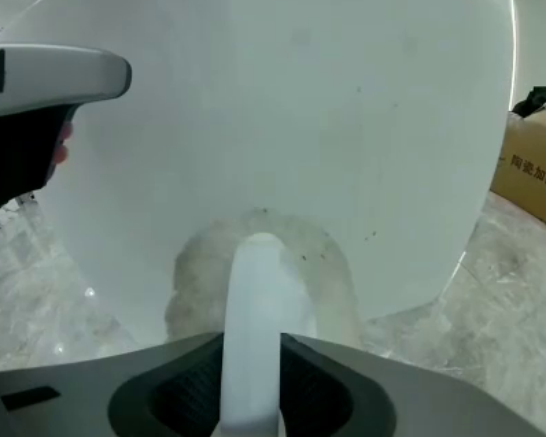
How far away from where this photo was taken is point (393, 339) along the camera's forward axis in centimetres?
33.0

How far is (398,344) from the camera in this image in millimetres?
323

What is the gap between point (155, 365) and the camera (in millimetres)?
75

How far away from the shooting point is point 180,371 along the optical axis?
0.07 metres

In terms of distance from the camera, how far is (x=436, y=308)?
352mm
